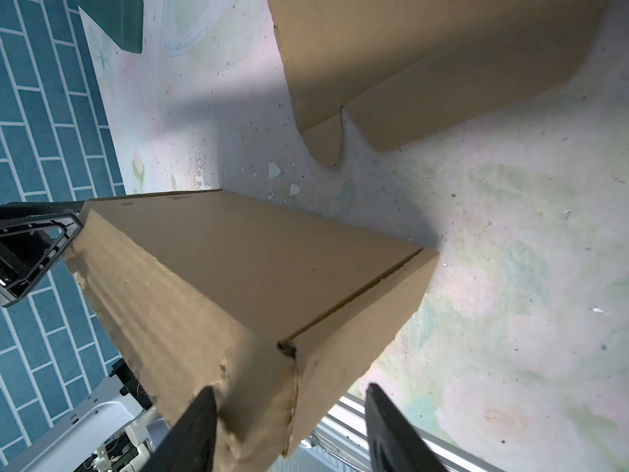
Q: Teleop check — nudging the hand 20 centimetres forward, would it still be short of the cardboard at (x=418, y=64)? Write 1 for yes and 0 for no.
A: 0
Q: The cardboard at (x=418, y=64), left or right of the fingertips, and how much?
A: 9.5 centimetres right
Q: In the eye-in-hand camera, how far vertically is the cardboard at (x=418, y=64) from the gripper's approach line?
A: 11.0 centimetres up
